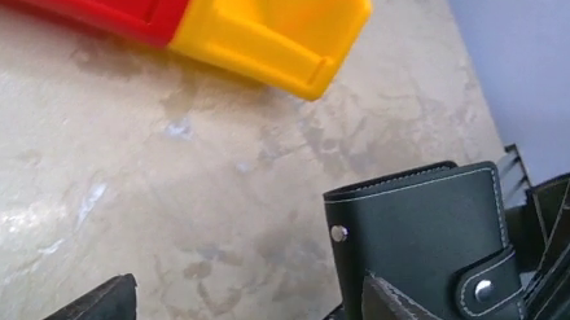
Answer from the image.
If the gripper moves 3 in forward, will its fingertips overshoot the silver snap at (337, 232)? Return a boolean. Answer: true
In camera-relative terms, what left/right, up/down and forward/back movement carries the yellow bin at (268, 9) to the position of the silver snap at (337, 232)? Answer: 1.2 in to the right / 5.9 in down / 5.8 in back
